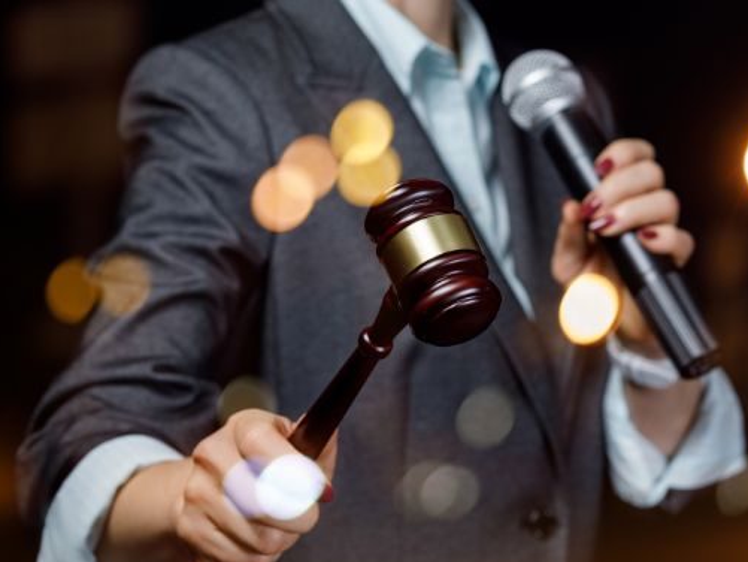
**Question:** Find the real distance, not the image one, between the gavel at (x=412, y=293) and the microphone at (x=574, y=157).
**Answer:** 0.30 m

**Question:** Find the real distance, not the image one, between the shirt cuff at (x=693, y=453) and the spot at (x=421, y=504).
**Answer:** 0.25 m

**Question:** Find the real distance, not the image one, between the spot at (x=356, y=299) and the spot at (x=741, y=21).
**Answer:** 0.49 m

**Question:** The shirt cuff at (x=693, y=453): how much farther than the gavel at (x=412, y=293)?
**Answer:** 0.46 m

